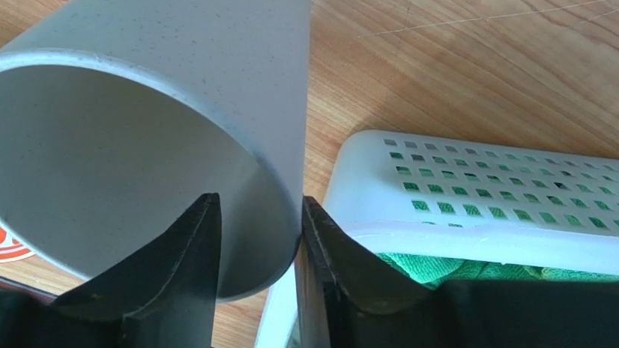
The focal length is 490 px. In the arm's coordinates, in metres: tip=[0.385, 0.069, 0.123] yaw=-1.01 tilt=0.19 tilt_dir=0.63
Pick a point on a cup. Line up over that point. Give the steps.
Cup: at (130, 111)
Spot straight below the gripper: (254, 200)
Gap right in the picture ~ -0.044 m
Gap up in the picture ~ 0.010 m
Picture right, in the arm's axes = (cos(yaw), sin(yaw)) = (cos(-1.01), sin(-1.01)) = (0.532, -0.847)
Picture up, in the arm's axes = (-sin(yaw), cos(yaw)) = (0.847, 0.532)
Move = gap right * picture right + gap up * picture up = -0.044 * (0.532, -0.847) + 0.010 * (0.847, 0.532) = (-0.015, 0.043) m
Target = tip + move = (0.385, 0.069) + (-0.015, 0.043) = (0.370, 0.112) m
Length of the move = sqrt((-0.015)**2 + 0.043**2) = 0.046 m
Already lined up (within 0.02 m)? 0.046 >= 0.02, so no
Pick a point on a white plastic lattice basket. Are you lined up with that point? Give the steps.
White plastic lattice basket: at (440, 197)
Spot straight below the gripper: (254, 200)
Gap right in the picture ~ 0.071 m
Gap up in the picture ~ -0.029 m
Picture right, in the arm's axes = (cos(yaw), sin(yaw)) = (cos(-1.01), sin(-1.01)) = (0.532, -0.847)
Picture up, in the arm's axes = (-sin(yaw), cos(yaw)) = (0.847, 0.532)
Move = gap right * picture right + gap up * picture up = 0.071 * (0.532, -0.847) + (-0.029) * (0.847, 0.532) = (0.013, -0.076) m
Target = tip + move = (0.385, 0.069) + (0.013, -0.076) = (0.398, -0.007) m
Length of the move = sqrt(0.013**2 + (-0.076)**2) = 0.077 m
Lined up (within 0.02 m)? 0.077 >= 0.02, so no
